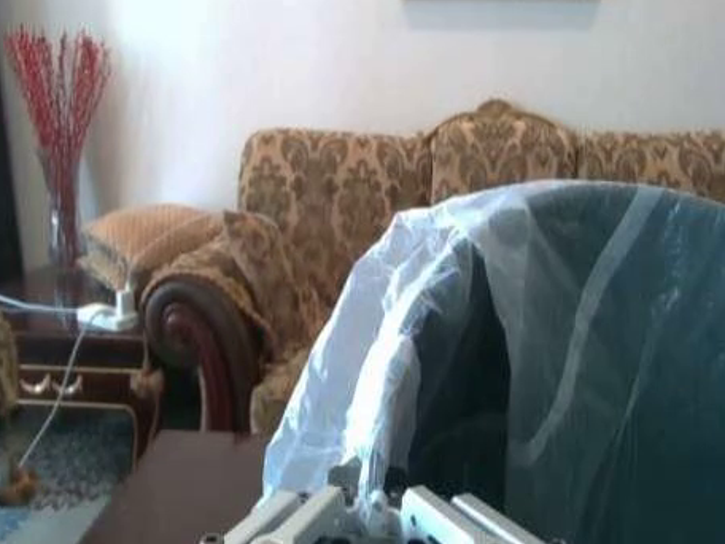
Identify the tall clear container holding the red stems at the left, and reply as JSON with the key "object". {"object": "vase"}
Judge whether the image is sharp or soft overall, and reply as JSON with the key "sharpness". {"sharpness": "soft"}
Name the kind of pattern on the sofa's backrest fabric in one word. Damask
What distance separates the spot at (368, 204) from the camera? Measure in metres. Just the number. 1.99
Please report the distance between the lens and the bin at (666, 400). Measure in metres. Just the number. 0.25
